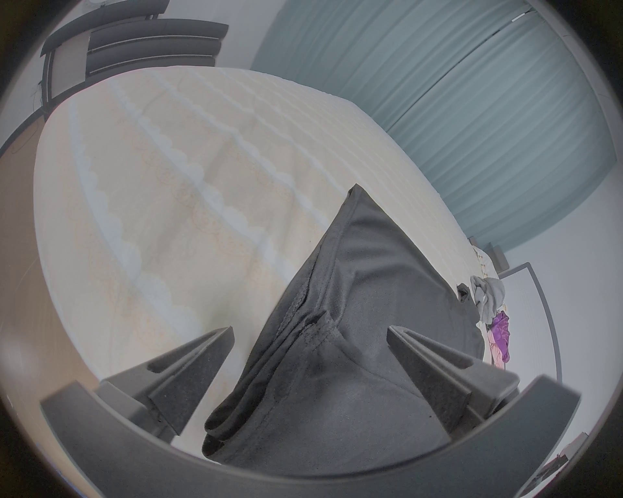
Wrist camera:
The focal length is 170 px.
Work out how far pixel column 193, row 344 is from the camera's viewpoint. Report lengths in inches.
about 2.5 inches
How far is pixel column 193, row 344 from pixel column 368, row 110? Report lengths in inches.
about 67.2 inches
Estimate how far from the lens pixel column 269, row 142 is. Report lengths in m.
about 0.196 metres
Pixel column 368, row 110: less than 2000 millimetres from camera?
yes
